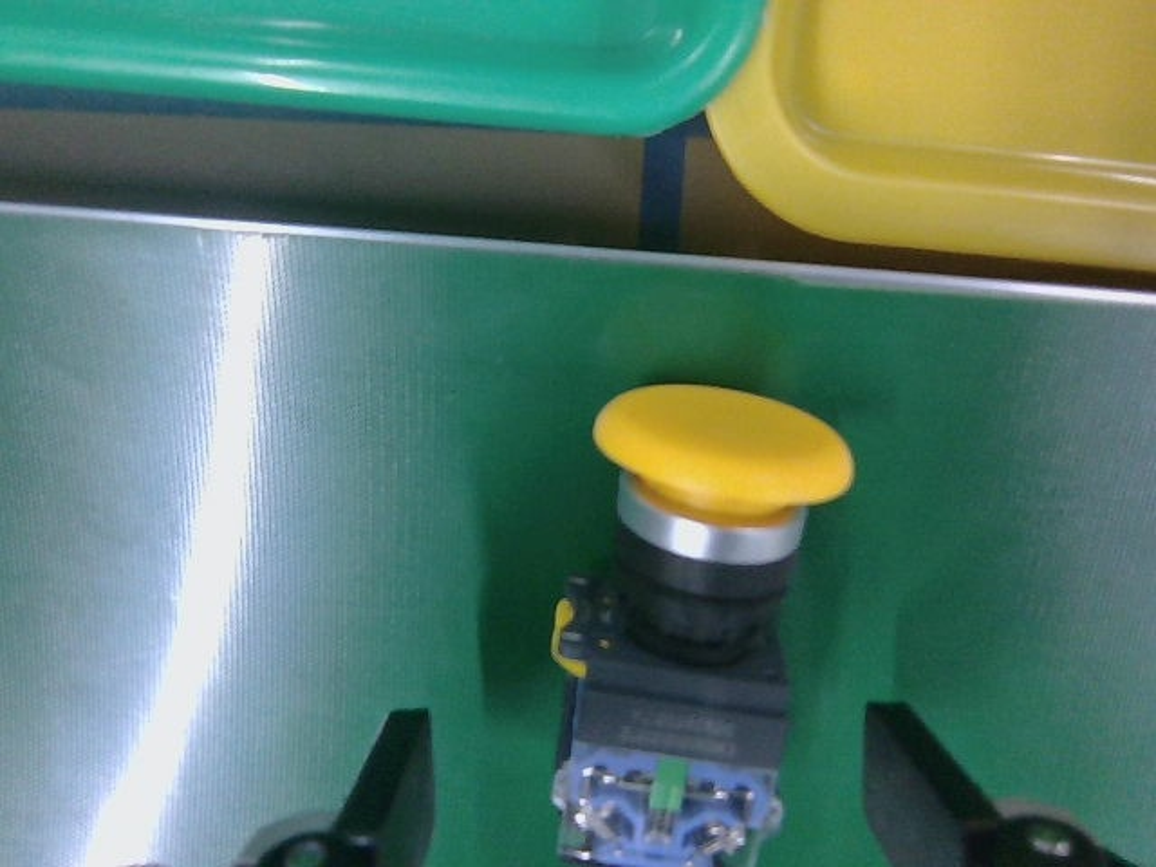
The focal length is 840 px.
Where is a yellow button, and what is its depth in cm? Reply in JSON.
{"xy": [725, 456], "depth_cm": 12.9}
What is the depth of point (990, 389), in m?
0.146
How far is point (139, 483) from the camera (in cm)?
15.2
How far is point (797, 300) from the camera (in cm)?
14.3
